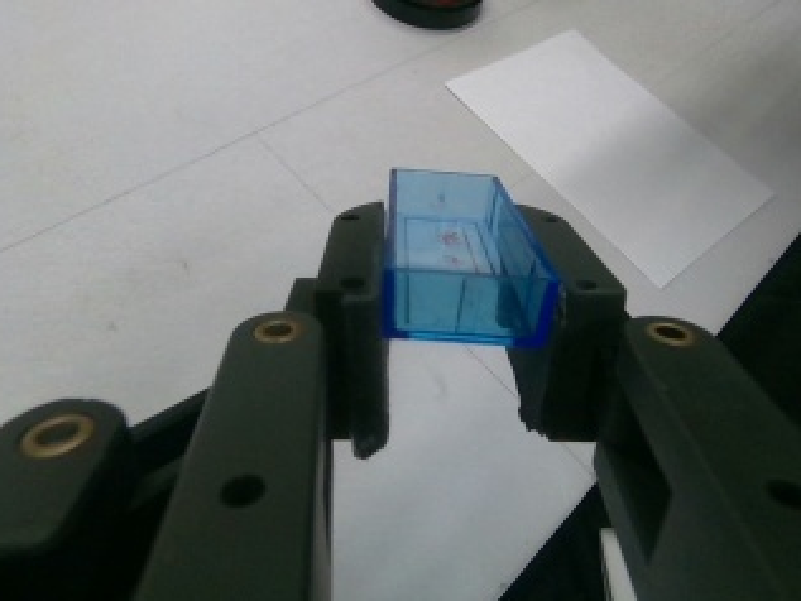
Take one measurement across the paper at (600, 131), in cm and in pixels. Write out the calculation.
Actual span ≈ 14.4 cm
Endpoints: (518, 54), (717, 241)
Span in the image = sqrt((717 - 518)^2 + (241 - 54)^2) = 273 px
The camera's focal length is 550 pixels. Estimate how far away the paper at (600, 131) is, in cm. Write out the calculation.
Distance = focal length * actual span / span in the image = 550 * 14.4 / 273 = 29.0 cm
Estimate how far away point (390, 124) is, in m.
0.256
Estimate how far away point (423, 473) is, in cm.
17.6
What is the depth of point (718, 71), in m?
0.330
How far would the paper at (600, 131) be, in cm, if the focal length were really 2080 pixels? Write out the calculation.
Distance = focal length * actual span / span in the image = 2080 * 14.4 / 273 = 109.7 cm
